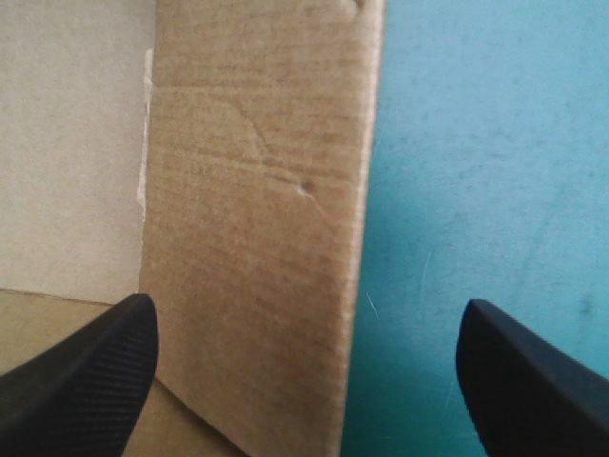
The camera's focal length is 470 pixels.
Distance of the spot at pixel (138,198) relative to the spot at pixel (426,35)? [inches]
5.9 in
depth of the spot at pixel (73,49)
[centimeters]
21.5 cm
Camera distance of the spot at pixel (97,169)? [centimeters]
22.0 cm
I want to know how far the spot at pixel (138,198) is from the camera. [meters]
0.220 m
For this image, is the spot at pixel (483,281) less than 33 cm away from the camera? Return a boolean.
true
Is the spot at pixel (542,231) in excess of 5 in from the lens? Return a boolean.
true
